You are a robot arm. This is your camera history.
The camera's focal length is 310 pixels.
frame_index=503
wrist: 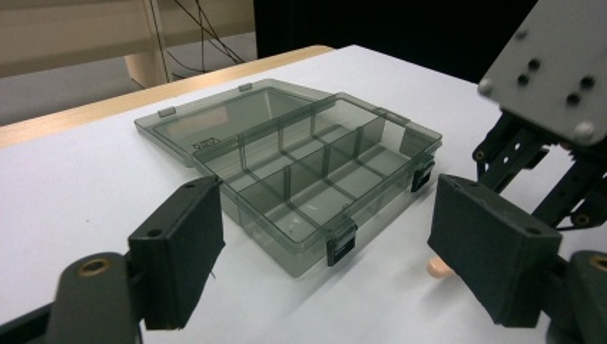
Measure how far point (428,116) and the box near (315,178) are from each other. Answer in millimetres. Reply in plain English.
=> Point (428,116) and the box near (315,178) are 211 mm apart.
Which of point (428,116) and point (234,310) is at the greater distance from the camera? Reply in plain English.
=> As for point (428,116) and point (234,310), the farther away is point (428,116).
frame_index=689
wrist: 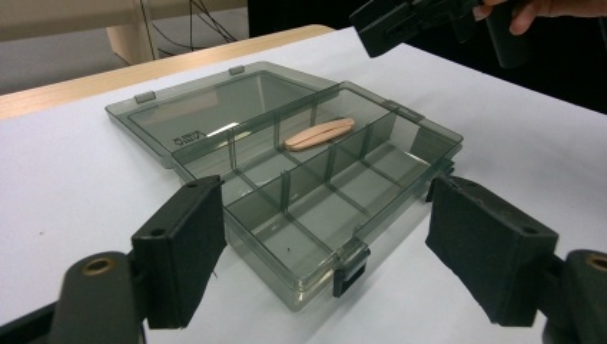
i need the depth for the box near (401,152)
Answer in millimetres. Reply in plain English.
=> The camera sees the box near (401,152) at a depth of 294 mm.
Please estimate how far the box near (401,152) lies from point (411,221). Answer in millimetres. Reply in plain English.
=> As the crow flies, the box near (401,152) to point (411,221) is 83 mm.
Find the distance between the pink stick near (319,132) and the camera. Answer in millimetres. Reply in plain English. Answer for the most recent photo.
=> In camera coordinates, the pink stick near (319,132) has a depth of 333 mm.
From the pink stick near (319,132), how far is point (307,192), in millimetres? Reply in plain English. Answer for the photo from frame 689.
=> Between the pink stick near (319,132) and point (307,192), the distance is 85 mm.
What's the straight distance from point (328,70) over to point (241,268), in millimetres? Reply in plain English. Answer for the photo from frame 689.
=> Taking depth into account, point (328,70) and point (241,268) are 354 mm apart.
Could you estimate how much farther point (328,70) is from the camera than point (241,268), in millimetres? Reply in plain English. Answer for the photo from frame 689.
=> The depth of point (328,70) exceeds that of point (241,268) by 255 mm.
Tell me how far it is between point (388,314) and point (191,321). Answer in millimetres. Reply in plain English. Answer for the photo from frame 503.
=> In the real scene, point (388,314) and point (191,321) are separated by 139 mm, point to point.
